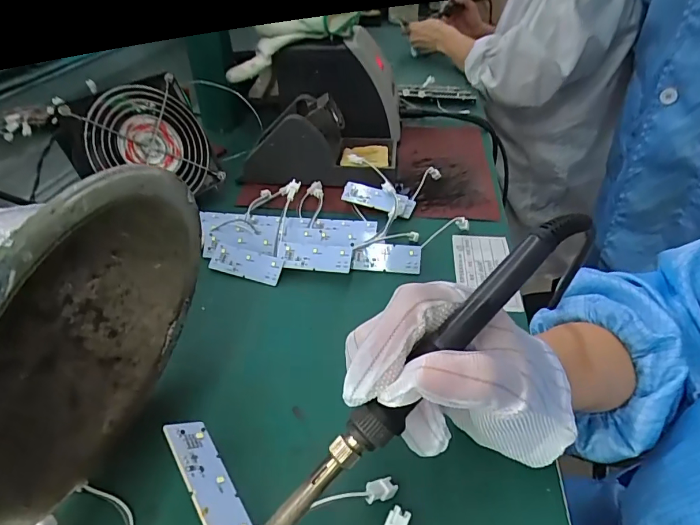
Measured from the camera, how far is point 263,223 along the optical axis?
43.1 cm

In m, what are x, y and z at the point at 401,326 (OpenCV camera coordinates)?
(0.022, 0.027, 0.188)

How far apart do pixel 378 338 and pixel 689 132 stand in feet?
2.13

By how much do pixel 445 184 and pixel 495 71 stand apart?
379 millimetres

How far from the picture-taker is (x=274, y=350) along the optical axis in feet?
1.07

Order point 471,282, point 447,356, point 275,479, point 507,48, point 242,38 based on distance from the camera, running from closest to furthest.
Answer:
point 447,356 < point 275,479 < point 471,282 < point 242,38 < point 507,48

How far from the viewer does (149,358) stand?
286 mm

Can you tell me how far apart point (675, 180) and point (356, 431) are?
69.1cm

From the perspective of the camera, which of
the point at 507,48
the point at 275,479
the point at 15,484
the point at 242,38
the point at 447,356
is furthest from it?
the point at 507,48

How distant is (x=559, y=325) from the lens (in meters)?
0.31

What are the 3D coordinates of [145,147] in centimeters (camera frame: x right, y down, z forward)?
(-19.7, -11.0, 42.9)

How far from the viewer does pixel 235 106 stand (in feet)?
1.94

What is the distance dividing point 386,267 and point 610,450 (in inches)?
8.07

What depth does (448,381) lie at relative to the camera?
176mm

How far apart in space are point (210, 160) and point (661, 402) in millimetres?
438

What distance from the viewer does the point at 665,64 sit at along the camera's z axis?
24.02 inches

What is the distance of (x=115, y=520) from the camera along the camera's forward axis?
0.24 meters

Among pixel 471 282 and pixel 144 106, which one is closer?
pixel 471 282

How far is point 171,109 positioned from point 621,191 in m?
0.67

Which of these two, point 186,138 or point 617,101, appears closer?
point 186,138

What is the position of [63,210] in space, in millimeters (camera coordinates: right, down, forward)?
(-100, -18, 155)

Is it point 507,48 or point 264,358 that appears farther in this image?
point 507,48

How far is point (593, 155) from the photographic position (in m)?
0.96
